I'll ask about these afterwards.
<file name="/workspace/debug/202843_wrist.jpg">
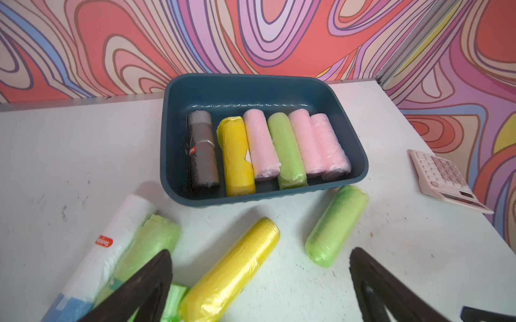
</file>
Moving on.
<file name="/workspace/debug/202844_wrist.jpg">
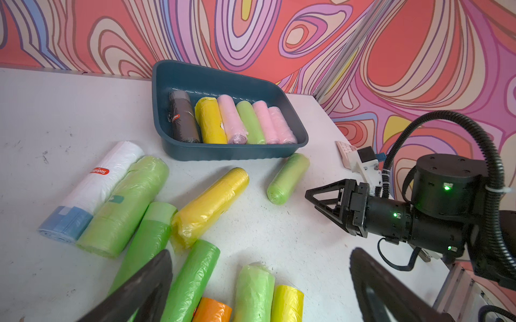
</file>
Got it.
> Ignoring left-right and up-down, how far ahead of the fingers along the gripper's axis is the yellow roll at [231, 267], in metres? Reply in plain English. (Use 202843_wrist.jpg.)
0.087 m or so.
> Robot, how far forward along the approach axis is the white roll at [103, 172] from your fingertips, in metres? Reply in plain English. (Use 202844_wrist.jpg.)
Close to 0.160 m.
